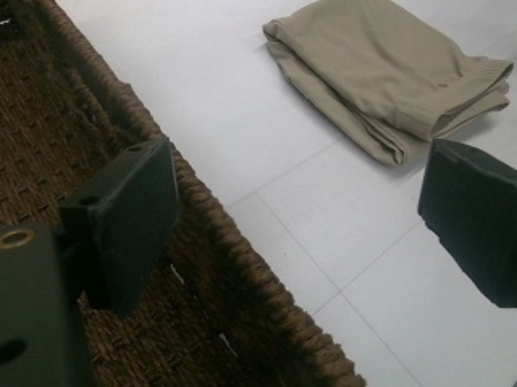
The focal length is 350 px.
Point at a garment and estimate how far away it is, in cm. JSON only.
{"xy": [391, 73], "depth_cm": 31.3}
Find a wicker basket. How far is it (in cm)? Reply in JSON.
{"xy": [4, 136], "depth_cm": 24.9}
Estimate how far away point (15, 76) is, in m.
0.278
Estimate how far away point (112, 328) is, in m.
0.194
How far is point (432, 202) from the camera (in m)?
0.102
